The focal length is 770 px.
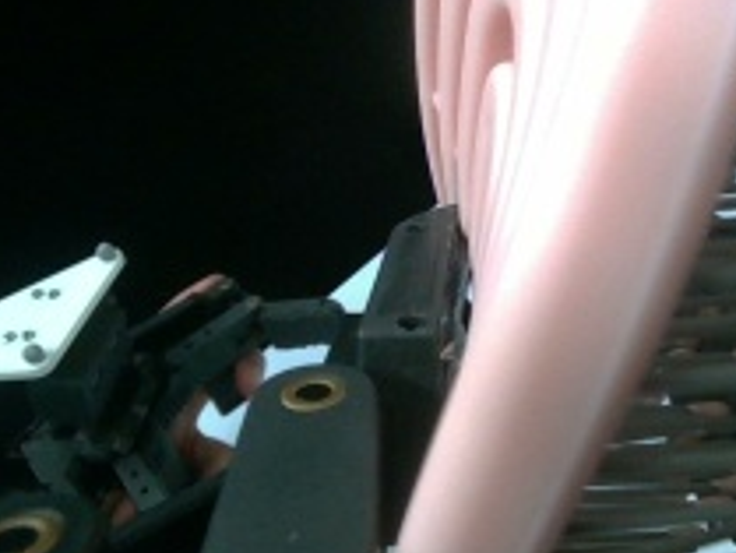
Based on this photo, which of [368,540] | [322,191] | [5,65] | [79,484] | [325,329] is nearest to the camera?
[368,540]

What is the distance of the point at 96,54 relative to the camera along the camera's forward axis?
1.035 m

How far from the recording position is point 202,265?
1.167 m

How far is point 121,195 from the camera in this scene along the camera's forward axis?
1.107 m

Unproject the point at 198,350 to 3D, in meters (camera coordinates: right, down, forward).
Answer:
(-0.073, 0.032, 0.359)

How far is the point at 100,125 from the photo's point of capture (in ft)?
3.503

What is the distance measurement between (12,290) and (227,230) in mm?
287

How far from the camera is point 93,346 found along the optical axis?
1.046 feet

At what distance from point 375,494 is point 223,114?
1.085 meters

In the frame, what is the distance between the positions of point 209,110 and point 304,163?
15.1 cm

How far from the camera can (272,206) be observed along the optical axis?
116.2 centimetres

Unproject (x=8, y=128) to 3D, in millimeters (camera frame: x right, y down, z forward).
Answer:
(-448, -190, 1041)

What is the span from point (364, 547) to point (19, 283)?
1152 mm

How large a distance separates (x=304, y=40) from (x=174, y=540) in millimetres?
1081

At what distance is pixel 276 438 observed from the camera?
6.9cm

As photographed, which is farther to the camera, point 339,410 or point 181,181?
point 181,181

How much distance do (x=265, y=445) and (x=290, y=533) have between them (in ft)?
0.035

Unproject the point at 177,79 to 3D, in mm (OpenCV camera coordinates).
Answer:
(-251, -267, 1069)

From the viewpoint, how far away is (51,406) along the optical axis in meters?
0.313

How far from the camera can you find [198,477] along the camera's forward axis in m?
0.340

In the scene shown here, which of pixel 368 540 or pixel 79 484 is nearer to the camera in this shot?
pixel 368 540

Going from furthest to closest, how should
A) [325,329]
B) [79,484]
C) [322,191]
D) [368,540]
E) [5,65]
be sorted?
[322,191], [5,65], [325,329], [79,484], [368,540]

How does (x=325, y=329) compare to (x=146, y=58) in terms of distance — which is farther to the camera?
(x=146, y=58)
